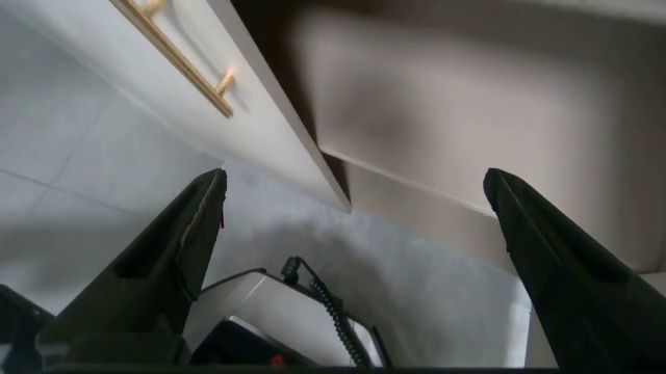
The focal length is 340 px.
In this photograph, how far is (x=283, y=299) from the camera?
67.5 centimetres

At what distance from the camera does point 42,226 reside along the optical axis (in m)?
0.606

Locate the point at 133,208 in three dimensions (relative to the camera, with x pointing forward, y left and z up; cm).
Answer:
(74.8, 43.4, -4.8)

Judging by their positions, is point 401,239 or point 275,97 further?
point 401,239

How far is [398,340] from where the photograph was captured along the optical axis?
0.756 m

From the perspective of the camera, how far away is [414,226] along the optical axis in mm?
779

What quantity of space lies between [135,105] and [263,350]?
53.1 centimetres

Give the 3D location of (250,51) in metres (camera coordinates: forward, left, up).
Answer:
(0.265, 0.063, 0.105)

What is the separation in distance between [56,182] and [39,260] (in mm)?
160

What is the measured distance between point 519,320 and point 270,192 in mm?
644

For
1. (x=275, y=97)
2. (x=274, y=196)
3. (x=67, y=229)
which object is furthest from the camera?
(x=274, y=196)

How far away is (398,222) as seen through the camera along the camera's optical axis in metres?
0.788

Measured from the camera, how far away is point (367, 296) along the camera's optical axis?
79.3cm

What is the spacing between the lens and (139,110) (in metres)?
0.665

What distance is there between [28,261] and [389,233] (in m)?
0.708

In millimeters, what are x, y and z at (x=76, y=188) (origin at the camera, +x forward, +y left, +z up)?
(624, 468, -4)

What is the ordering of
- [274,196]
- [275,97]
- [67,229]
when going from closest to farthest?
[275,97] < [67,229] < [274,196]

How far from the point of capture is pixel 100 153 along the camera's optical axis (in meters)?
0.633

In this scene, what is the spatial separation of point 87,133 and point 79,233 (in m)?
0.210

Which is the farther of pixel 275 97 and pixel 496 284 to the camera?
pixel 496 284

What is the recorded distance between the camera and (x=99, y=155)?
63.3 centimetres

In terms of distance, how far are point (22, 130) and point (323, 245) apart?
0.608 meters

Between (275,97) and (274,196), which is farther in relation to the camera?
(274,196)
